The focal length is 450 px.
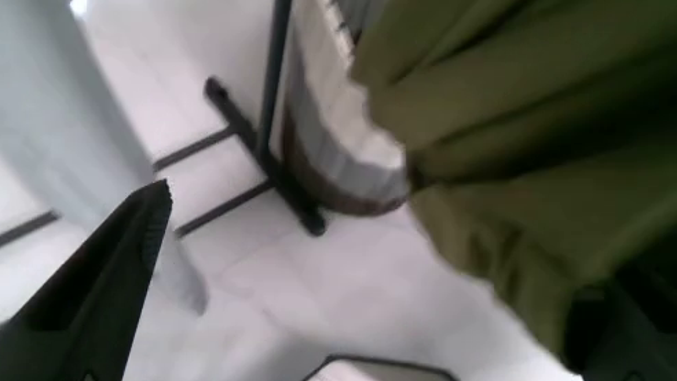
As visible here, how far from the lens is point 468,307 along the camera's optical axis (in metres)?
0.870

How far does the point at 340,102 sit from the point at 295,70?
164 mm

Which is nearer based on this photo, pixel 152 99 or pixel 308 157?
pixel 308 157

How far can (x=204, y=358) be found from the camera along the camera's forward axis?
2.344ft

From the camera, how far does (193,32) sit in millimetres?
1013

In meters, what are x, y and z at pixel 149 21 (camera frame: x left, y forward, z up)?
(0.432, 0.996, 0.387)

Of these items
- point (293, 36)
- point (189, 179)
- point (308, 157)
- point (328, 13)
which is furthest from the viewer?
point (189, 179)

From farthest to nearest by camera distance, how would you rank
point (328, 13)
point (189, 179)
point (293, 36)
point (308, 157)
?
point (189, 179) → point (308, 157) → point (293, 36) → point (328, 13)

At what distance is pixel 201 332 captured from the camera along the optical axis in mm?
733

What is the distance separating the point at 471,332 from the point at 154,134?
0.723 metres

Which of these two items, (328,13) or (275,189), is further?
(275,189)

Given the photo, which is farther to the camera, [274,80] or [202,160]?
[202,160]

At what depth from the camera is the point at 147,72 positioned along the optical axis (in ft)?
3.072

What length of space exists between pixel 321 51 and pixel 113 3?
725 mm

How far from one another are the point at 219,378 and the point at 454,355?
42.0 cm

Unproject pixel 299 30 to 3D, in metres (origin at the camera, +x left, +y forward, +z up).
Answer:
(0.053, 0.597, 0.212)

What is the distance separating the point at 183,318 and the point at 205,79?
51.6 centimetres

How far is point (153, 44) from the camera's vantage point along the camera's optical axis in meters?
0.970

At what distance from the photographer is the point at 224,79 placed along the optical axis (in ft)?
3.194

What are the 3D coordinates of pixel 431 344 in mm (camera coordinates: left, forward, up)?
(-167, 820, -281)

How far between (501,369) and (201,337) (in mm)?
542

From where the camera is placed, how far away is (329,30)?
49.5cm

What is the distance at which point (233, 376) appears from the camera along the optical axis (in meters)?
0.715
